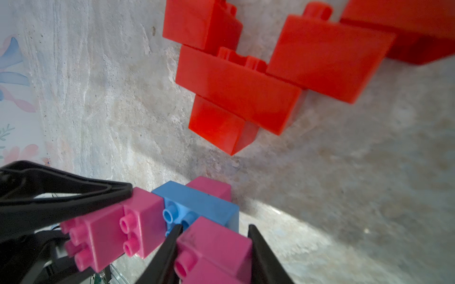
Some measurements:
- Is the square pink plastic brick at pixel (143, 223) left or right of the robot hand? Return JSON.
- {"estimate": "left"}
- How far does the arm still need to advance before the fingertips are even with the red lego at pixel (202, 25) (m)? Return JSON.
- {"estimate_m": 0.028}
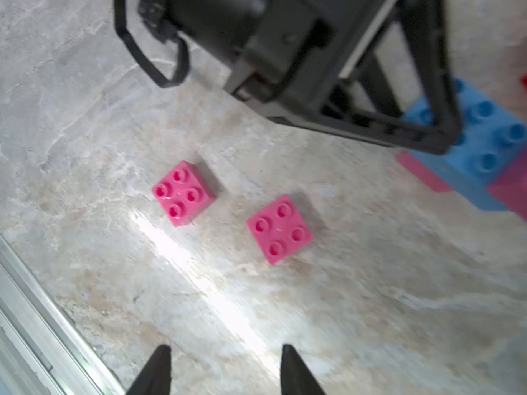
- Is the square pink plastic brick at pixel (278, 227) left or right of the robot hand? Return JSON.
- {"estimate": "right"}
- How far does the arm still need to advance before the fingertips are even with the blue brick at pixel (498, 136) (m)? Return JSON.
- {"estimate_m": 0.059}
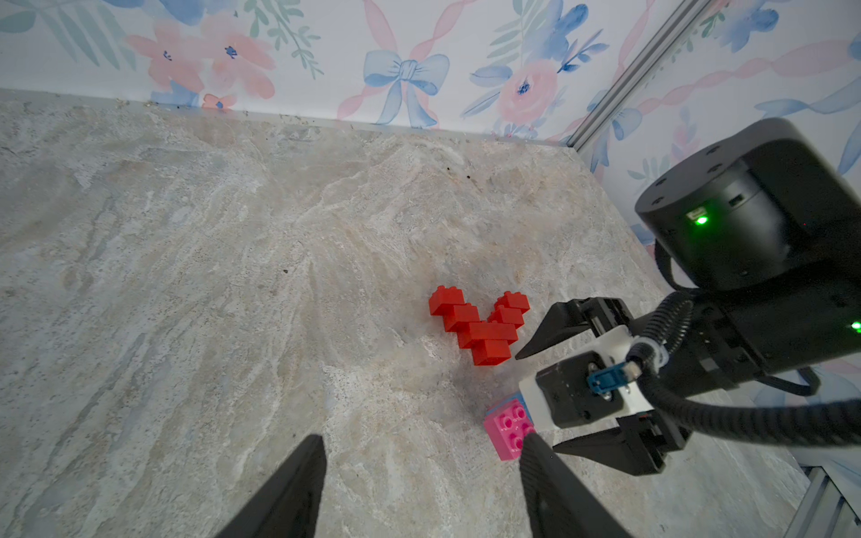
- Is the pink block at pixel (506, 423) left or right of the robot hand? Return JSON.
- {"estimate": "right"}
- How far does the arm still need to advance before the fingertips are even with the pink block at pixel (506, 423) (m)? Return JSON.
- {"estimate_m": 0.109}
